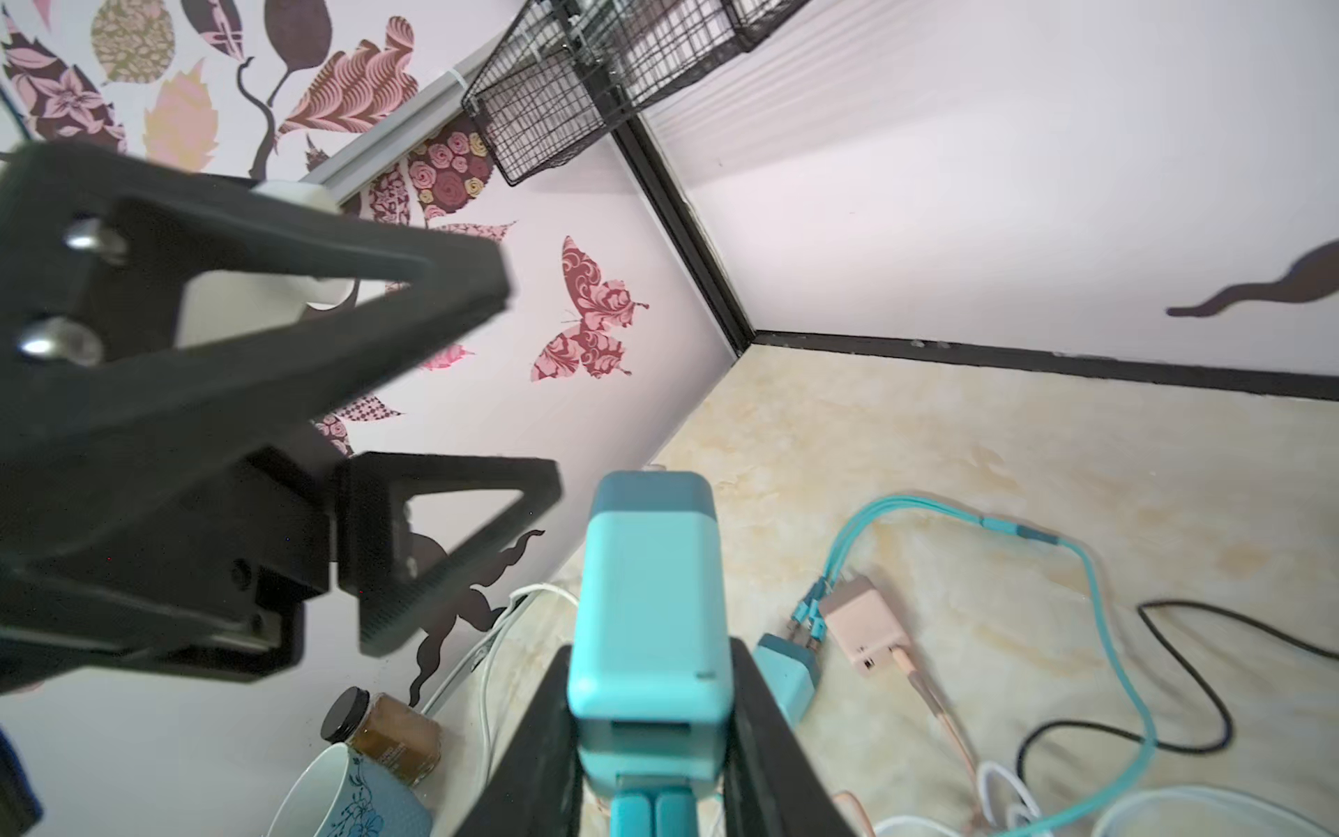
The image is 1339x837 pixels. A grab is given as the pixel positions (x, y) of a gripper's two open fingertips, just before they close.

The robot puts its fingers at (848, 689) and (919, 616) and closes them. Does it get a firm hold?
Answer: Yes

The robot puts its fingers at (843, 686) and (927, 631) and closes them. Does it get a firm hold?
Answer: Yes

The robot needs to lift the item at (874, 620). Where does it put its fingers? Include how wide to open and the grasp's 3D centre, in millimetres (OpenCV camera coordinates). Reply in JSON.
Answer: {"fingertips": [[844, 683], [927, 635]], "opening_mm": 61, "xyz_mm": [154, 161, 307]}

